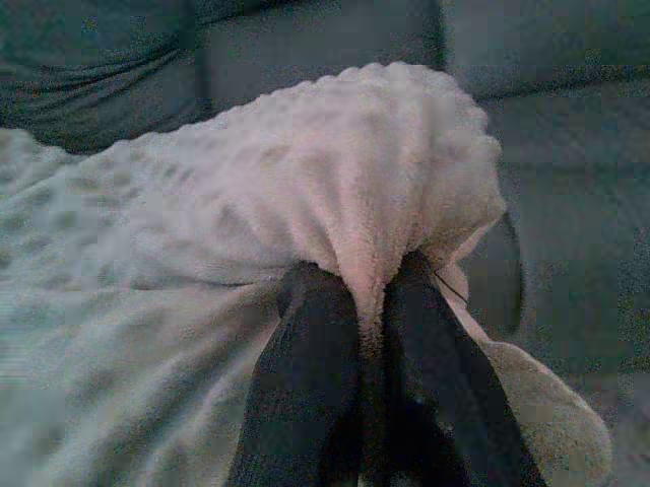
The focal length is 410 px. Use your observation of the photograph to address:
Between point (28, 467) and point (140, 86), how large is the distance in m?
1.03

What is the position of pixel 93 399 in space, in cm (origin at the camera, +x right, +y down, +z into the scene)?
(-4.8, 3.3, 8.4)

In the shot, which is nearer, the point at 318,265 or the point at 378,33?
the point at 318,265

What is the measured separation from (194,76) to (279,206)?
1008 millimetres

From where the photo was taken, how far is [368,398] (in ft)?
0.23

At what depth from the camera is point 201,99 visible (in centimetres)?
98.6

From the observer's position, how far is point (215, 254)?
106mm

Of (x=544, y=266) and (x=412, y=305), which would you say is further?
(x=544, y=266)

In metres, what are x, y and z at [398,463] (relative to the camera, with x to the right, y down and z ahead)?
(0.012, 0.037, 0.067)

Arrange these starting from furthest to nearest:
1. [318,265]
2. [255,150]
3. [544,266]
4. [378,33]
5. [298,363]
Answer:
[378,33]
[544,266]
[255,150]
[318,265]
[298,363]

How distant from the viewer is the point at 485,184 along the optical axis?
104 millimetres

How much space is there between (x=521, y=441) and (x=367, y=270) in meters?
0.04

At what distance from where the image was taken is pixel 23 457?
0.08 meters

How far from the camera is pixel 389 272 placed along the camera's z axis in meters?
0.08

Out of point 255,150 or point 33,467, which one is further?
point 255,150

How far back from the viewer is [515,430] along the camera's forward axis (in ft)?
0.19

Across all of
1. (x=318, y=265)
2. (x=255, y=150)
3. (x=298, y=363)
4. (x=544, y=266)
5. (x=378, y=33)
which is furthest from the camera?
(x=378, y=33)

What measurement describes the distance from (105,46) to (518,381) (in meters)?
1.08

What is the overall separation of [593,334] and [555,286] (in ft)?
0.38

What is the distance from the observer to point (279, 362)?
0.206 feet

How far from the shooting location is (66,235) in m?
0.15

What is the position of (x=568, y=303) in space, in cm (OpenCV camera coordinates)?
(31.4, 8.4, 52.9)

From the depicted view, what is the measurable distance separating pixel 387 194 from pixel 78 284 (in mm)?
100
